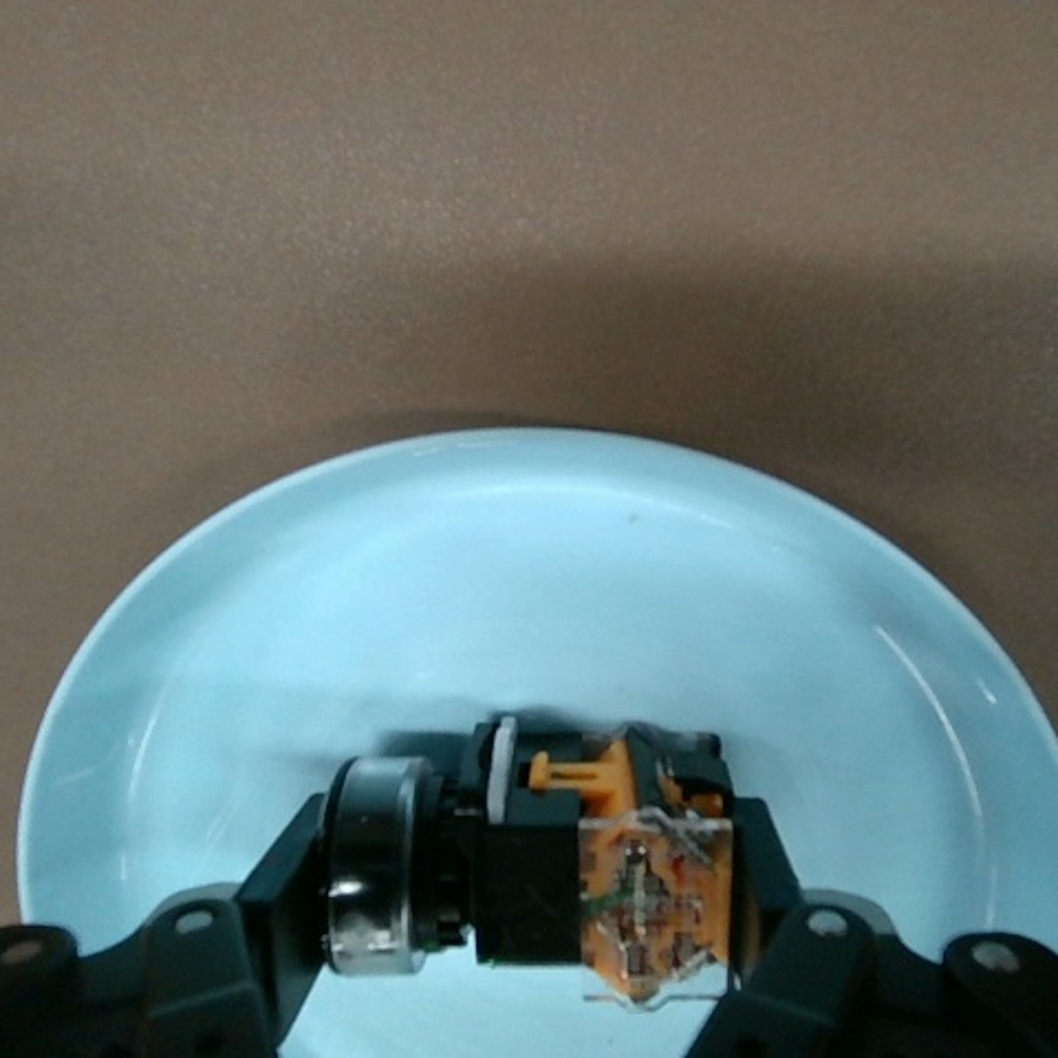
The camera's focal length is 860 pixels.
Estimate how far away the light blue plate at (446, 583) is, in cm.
14.2
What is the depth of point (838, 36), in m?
0.13
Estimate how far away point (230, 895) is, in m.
0.12
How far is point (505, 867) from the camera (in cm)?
13.1
